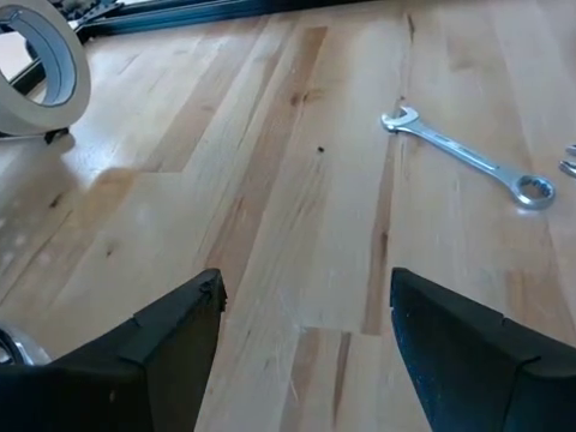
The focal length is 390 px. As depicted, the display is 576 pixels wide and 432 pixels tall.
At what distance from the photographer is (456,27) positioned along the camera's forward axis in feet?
1.364

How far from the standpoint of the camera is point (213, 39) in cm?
52.2

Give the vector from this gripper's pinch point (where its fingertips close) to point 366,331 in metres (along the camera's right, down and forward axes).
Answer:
(0.035, 0.042, 0.098)

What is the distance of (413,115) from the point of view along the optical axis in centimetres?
31.9

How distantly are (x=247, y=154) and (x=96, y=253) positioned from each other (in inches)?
5.67

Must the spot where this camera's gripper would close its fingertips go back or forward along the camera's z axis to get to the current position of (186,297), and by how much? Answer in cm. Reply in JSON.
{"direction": "back", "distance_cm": 2.6}

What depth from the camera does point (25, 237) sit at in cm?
31.5

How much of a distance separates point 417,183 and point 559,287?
10.5 centimetres

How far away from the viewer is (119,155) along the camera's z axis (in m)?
0.370

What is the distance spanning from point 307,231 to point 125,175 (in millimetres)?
187

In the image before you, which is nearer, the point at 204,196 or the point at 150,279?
the point at 150,279

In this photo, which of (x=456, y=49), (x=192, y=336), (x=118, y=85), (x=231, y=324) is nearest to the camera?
(x=192, y=336)

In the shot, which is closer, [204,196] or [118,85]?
[204,196]

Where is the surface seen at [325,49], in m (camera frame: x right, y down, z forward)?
(0.042, -0.186, 0.436)

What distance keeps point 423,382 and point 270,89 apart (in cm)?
35.9

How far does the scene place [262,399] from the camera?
19.3 cm

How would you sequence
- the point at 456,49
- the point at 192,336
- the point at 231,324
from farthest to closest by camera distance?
the point at 456,49 > the point at 231,324 > the point at 192,336

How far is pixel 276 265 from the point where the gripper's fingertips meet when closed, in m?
0.139

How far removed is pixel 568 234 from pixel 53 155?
447 millimetres

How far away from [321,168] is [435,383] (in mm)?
232

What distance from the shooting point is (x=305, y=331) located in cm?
21.4

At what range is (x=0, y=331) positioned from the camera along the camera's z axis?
20.1 centimetres

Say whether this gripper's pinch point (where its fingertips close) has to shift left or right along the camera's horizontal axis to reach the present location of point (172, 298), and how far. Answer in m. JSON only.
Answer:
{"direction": "left", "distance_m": 0.031}

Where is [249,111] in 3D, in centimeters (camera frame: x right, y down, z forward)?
(-3.9, -10.3, 38.0)

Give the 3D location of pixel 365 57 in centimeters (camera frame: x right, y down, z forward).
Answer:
(8.0, -16.6, 40.8)

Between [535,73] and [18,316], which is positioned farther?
[535,73]

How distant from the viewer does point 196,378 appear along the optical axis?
81mm
